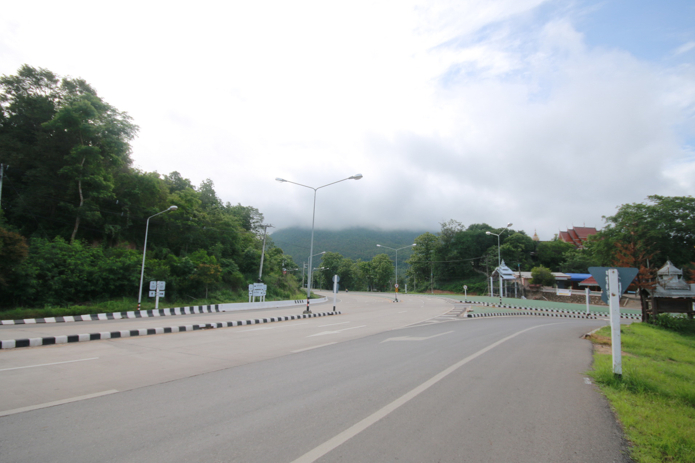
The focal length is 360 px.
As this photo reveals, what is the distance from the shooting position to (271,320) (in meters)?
20.0

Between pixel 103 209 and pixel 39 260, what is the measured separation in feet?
28.8

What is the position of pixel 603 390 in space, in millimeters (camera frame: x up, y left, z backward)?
(-2774, -4442, -6186)

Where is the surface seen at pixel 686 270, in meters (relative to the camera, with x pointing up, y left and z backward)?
(-3.83, -32.62, -34.45)

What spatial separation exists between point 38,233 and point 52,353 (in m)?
23.5

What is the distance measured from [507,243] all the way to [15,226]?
67714mm

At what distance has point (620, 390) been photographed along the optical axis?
6144 mm

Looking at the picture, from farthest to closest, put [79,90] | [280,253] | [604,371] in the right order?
[280,253] → [79,90] → [604,371]

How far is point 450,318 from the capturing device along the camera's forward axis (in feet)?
69.4

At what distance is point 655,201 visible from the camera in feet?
117

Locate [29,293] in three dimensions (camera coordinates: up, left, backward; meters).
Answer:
(-3.71, 19.07, -21.29)

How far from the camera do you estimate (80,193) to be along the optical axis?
27.3 meters

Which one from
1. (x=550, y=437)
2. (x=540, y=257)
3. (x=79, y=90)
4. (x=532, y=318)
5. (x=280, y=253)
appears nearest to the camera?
(x=550, y=437)

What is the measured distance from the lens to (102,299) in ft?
85.2

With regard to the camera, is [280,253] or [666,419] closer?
[666,419]

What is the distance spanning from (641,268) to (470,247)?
164 feet

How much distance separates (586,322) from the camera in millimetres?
24711

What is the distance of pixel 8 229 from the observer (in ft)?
72.3

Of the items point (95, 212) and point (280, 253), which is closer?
point (95, 212)

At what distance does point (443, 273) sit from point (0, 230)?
67.5 m

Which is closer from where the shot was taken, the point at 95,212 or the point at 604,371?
the point at 604,371

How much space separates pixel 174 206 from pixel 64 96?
14647 millimetres

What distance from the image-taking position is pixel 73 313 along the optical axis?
20.6 meters
